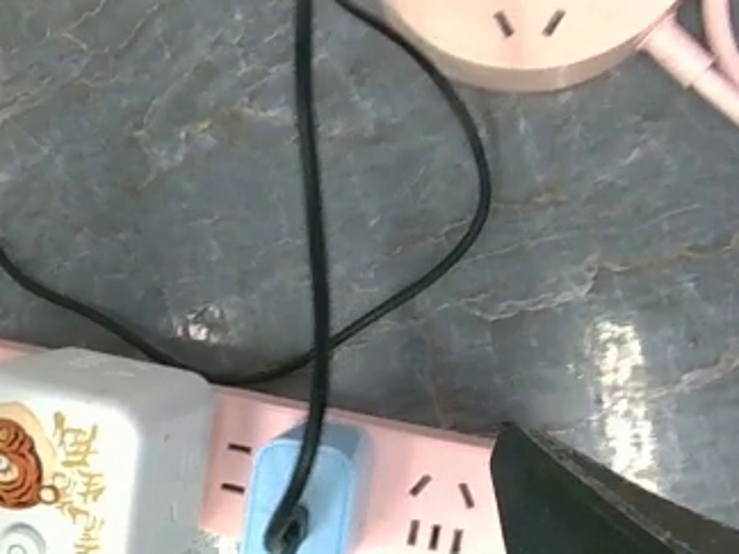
Prompt: If the image is cropped to the columns between its right edge and the white adapter's center, is the pink power strip's center inside the crop?
1: yes
2: no
Response: 1

Prompt: Which half of the photo, left or right, would you crop off to keep the white adapter?
1: right
2: left
Response: 1

Prompt: Shifting the gripper to the camera's left: is that moving closer to the pink power strip?
1: yes
2: no
Response: 2

